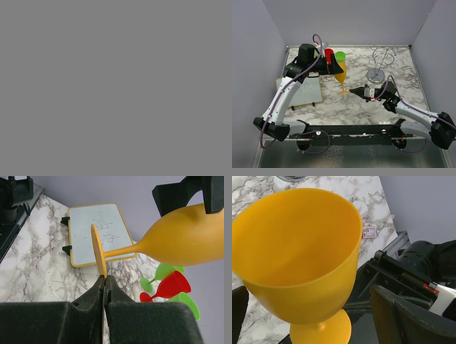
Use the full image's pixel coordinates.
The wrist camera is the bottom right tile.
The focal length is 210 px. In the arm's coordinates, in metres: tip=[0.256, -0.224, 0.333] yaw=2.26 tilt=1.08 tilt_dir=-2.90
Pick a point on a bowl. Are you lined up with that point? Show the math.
Bowl: pixel (293, 255)
Where the gripper would land if lowered vertically: (308, 289)
Error right in the image ≈ 0.008 m (as if seen from straight overhead; perspective puts the point's pixel left of the landing spot)
Error up in the image ≈ 0.027 m
Image right, in the arm's axes = (cos(yaw), sin(yaw)) = (cos(2.26), sin(2.26)) = (-0.636, 0.772)
Image up, in the arm's axes = (-sin(yaw), cos(yaw)) = (-0.772, -0.636)
Move = error right × image right + error up × image up = 0.008 × (-0.636, 0.772) + 0.027 × (-0.772, -0.636) = (-0.026, -0.011) m
New position = tip + move = (0.256, -0.224) + (-0.026, -0.011) = (0.230, -0.235) m
Distance to move = √((-0.026)² + (-0.011)²) = 0.028 m
Lined up (within 0.02 m)? 0.028 ≥ 0.02, so no
